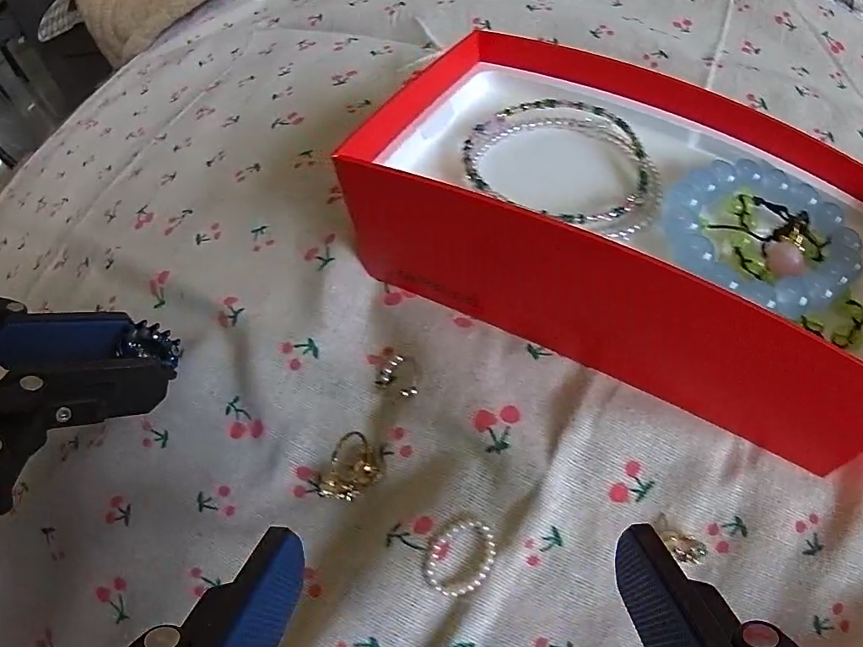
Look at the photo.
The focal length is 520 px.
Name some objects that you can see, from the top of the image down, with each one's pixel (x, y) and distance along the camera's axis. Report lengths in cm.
- pearl bracelet: [638, 209], 14.5 cm
- gold ring: [343, 480], 15.7 cm

